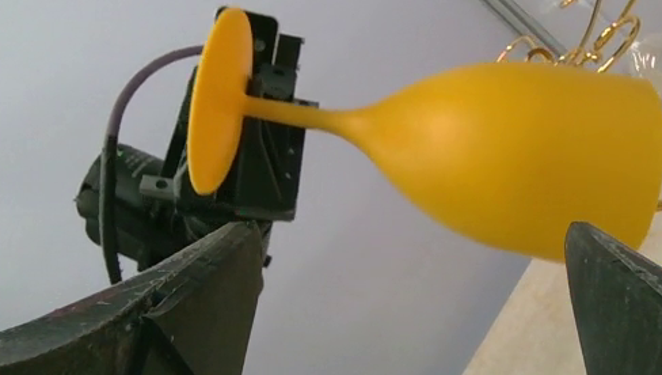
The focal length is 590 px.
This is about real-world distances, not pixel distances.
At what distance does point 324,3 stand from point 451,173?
2.589 feet

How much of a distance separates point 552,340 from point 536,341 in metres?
0.033

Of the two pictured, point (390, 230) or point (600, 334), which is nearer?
point (600, 334)

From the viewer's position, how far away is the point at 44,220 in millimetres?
845

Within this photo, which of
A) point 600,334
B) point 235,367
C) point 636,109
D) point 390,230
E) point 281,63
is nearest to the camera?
point 600,334

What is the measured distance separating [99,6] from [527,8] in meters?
0.681

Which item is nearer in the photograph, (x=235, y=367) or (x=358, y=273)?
(x=235, y=367)

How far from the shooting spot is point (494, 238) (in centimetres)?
21.7

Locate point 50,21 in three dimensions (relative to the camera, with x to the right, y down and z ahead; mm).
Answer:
(-380, -231, 861)

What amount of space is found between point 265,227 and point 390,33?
2.305 feet

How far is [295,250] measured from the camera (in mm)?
912

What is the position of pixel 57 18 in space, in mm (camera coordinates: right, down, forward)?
(-372, -235, 863)

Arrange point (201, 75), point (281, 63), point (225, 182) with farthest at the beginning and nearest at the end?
point (281, 63), point (225, 182), point (201, 75)

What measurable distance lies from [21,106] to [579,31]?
0.852 m

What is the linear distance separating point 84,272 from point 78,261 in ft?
0.056

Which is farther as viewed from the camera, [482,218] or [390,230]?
[390,230]

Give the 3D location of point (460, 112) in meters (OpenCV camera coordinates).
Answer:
(0.048, -0.028, 0.211)

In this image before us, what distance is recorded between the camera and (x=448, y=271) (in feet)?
3.148

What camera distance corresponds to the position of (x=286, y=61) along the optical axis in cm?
40.0

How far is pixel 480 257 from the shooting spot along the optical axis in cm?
97.2

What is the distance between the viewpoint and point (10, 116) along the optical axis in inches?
33.25

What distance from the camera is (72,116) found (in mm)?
860

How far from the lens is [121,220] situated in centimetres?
40.7
